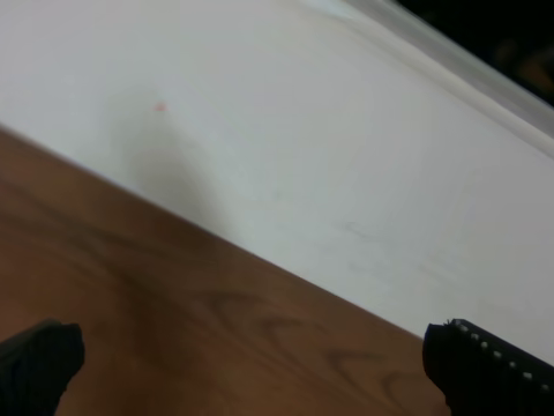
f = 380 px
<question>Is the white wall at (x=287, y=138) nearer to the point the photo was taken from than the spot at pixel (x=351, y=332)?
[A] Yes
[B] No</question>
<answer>[A] Yes</answer>
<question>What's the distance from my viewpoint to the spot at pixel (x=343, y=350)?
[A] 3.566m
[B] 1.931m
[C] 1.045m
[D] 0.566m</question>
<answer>[D] 0.566m</answer>
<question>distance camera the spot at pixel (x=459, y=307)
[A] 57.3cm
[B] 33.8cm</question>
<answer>[A] 57.3cm</answer>
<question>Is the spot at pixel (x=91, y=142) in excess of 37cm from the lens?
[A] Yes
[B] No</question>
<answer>[A] Yes</answer>
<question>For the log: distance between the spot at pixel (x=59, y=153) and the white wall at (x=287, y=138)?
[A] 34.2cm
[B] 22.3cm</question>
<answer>[A] 34.2cm</answer>
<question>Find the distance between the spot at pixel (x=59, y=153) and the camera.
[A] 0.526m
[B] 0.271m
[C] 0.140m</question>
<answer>[A] 0.526m</answer>
